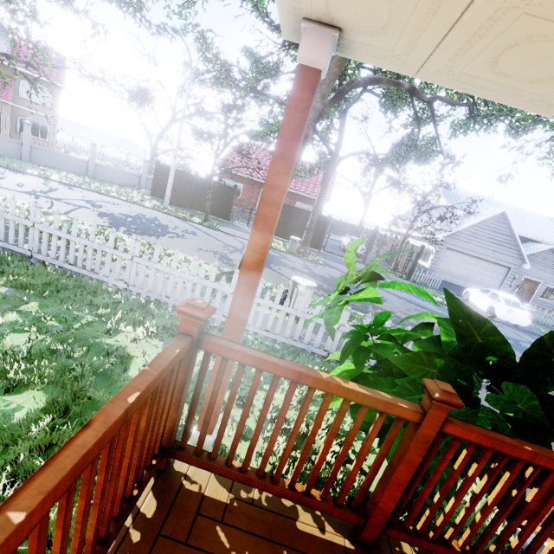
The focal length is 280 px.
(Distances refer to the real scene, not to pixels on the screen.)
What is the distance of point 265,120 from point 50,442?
49.9 m

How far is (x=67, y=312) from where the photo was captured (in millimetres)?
4160

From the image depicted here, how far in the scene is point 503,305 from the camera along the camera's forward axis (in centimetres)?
1543

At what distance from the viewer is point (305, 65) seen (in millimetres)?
1835

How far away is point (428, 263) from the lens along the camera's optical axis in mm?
21625

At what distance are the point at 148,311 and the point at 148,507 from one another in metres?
3.94

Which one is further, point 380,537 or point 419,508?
point 380,537

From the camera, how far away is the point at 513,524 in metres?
1.49

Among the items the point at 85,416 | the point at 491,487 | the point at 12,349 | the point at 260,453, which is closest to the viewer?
the point at 491,487

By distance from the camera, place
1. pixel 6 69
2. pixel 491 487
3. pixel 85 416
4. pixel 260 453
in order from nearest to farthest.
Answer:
pixel 491 487
pixel 85 416
pixel 260 453
pixel 6 69

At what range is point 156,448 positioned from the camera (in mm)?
1533

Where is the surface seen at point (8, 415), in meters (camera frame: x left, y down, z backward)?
(2.37, 1.22, -2.45)

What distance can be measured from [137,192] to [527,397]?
23.8 meters

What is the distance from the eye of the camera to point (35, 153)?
62.3ft

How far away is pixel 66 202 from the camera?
37.8 feet

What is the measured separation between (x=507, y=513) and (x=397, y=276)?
20.2 m

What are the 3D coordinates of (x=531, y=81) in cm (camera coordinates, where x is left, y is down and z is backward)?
(-153, -117, -167)

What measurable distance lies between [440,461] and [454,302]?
0.87 metres

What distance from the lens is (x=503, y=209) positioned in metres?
19.5

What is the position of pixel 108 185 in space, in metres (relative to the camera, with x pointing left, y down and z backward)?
(11.92, -6.46, -19.61)

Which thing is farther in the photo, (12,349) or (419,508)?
(12,349)

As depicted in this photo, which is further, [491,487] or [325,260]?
[325,260]

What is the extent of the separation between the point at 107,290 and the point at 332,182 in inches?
965
